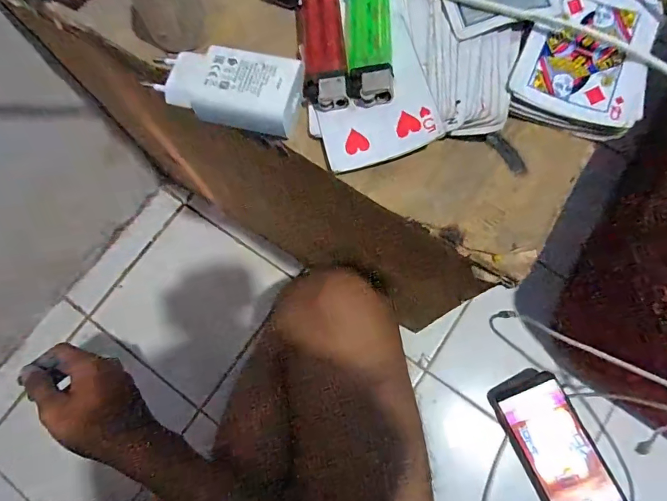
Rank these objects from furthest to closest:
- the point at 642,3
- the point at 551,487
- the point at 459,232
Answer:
1. the point at 551,487
2. the point at 642,3
3. the point at 459,232

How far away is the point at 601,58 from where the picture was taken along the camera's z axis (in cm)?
22.7

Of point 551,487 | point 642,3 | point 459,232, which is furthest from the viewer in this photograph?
point 551,487

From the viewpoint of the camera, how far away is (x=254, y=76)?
22.2 cm

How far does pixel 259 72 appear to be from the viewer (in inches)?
8.76

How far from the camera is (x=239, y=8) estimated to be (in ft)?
0.87

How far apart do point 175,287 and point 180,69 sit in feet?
1.27

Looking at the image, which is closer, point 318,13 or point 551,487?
point 318,13

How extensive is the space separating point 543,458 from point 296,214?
411mm

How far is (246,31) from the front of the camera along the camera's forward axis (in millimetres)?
259

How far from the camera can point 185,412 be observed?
0.51m

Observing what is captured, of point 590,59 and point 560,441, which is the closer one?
point 590,59

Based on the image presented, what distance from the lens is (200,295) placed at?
56.2 cm

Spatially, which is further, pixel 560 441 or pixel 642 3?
pixel 560 441

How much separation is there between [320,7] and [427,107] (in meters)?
0.09

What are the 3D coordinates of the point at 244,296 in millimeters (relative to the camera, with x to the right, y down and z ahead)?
(-121, 63, 565)

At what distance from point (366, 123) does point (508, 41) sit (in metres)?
0.09

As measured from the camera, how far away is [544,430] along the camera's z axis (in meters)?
0.47

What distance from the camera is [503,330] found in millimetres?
526

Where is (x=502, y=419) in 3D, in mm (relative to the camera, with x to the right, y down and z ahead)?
(200, 200, 491)

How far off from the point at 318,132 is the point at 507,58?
111 millimetres

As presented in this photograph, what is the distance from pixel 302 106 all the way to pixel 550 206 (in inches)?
5.71

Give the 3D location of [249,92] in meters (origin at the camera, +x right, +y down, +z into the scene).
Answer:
(-0.044, -0.083, 0.221)
